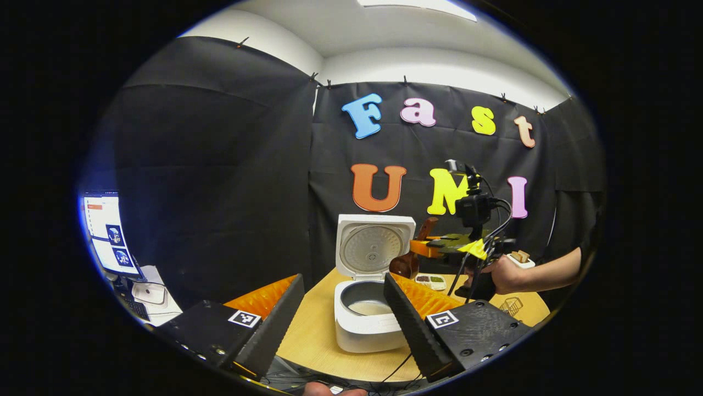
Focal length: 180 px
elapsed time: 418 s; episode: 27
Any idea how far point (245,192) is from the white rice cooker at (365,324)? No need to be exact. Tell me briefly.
A string stretched from point (245,192) to the white rice cooker at (365,324) would measure 724mm.
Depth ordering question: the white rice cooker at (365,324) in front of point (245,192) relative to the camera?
yes
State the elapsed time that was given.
The elapsed time given is 418 s.
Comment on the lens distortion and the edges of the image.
The image has strong fisheye distortion, with a dark black border around the rounded view.
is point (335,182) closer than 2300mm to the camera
yes
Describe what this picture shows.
A fisheye view past two gripper jaws shows a white rice cooker on a wooden table, another gripper-like device held by a person's hand, and colourful letters spelling "Fast UMI" on black curtains.
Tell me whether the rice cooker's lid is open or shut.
The rice cooker's lid is open.
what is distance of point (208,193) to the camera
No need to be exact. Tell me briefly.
Point (208,193) appears at a camera distance of 527mm.
